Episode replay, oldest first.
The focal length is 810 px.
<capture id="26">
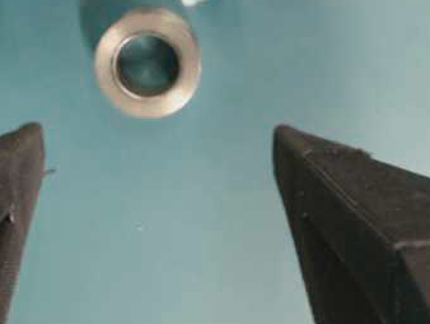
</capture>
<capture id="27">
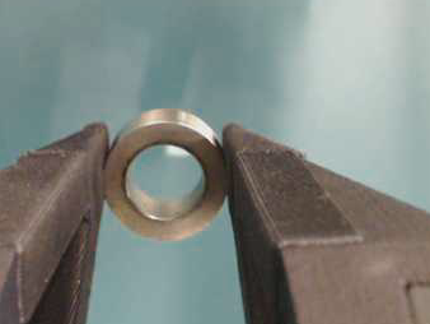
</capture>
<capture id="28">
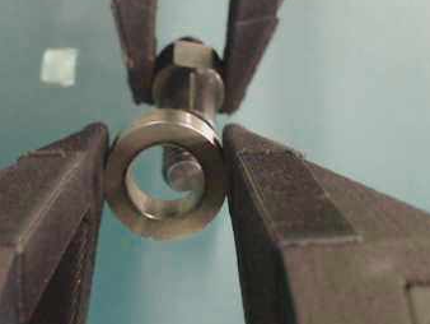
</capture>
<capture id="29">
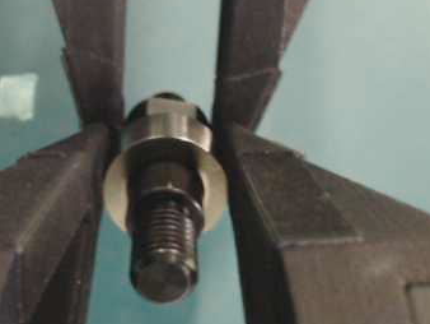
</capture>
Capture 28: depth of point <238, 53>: 17.6 cm
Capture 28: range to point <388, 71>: 29.2 cm
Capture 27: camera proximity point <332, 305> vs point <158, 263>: point <332, 305>
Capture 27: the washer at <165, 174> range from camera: 25.6 cm
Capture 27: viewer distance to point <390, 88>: 27.4 cm
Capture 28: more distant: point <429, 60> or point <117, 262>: point <429, 60>
